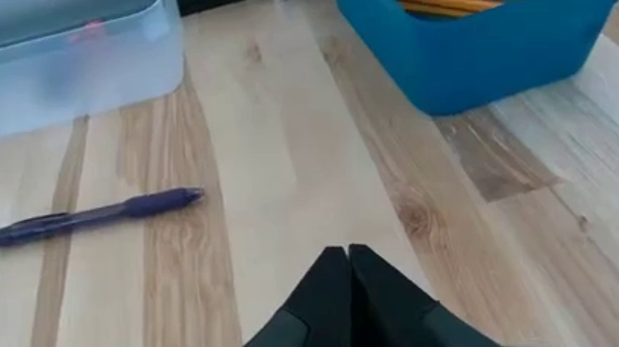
the spot at pixel (486, 244) camera distance (mm) = 233
the spot at pixel (440, 294) or the spot at pixel (408, 287) farther away = spot at pixel (440, 294)
depth to the spot at pixel (175, 37) (mm) = 362
the spot at pixel (0, 85) depth from viewpoint (mm) = 326
